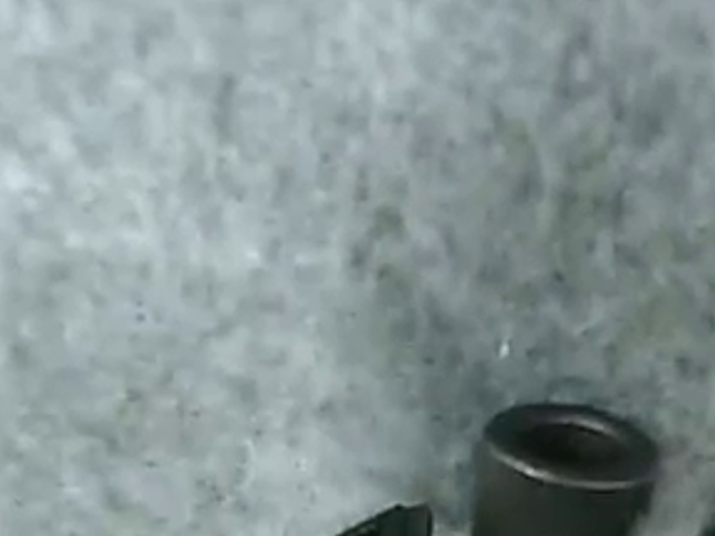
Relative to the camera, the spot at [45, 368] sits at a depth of 12.6 cm.
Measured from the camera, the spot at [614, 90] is 10.6 cm away.
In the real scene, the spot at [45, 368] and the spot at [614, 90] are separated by 6.7 cm, point to point.
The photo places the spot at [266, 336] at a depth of 12.0 cm.
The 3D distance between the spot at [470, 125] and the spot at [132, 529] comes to 6.1 cm.
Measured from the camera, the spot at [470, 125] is 11.0 cm away.
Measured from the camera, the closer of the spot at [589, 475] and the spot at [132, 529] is the spot at [589, 475].
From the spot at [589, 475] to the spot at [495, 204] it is 2.9 cm.
